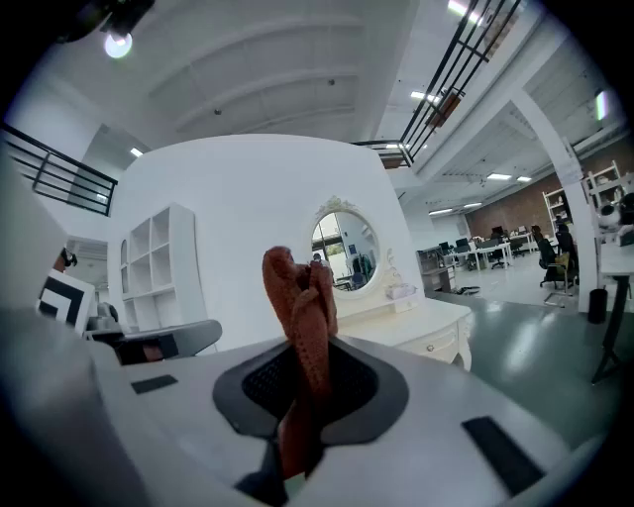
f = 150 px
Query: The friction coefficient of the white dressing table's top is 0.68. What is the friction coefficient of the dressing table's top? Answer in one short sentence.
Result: The friction coefficient of the dressing table's top is 0.68.
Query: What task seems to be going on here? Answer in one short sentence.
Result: A gripper seems to be holding up a piece of fabric to move or handle it.
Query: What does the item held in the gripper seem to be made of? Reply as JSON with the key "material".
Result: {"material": "fabric"}
Query: What's the z-distance of the cloth at (302, 327) from the camera? Report lengths in centimetres. Leave out the unit.
Result: 8.9
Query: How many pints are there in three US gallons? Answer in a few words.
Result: 24 US pints
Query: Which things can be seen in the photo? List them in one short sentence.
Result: There is a reddish-brown cloth, a gripper, an oval mirror, a white dressing table, white shelves, black railings, desks, chairs and ceiling lights.
